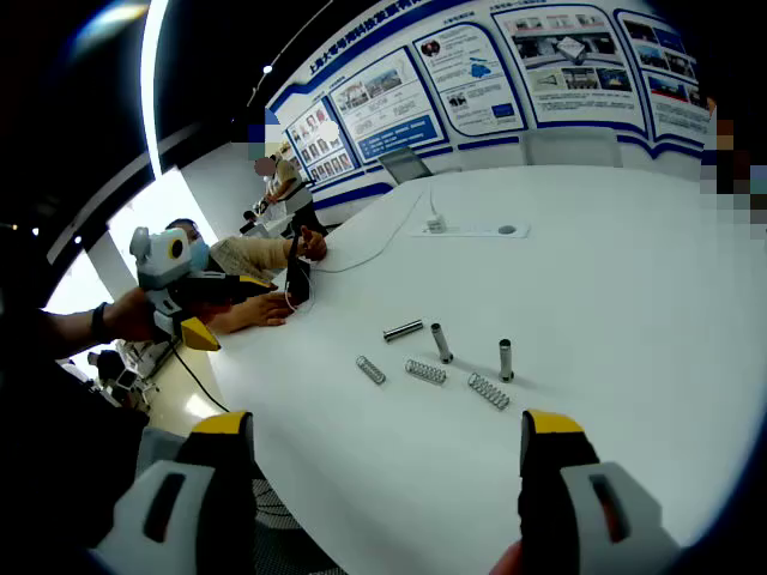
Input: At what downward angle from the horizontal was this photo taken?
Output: approximately 30 degrees
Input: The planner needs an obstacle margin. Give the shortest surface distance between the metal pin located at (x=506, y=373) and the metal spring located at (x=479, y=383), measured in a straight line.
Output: approximately 1.1cm
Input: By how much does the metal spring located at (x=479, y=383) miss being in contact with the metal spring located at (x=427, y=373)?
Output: approximately 2.7cm
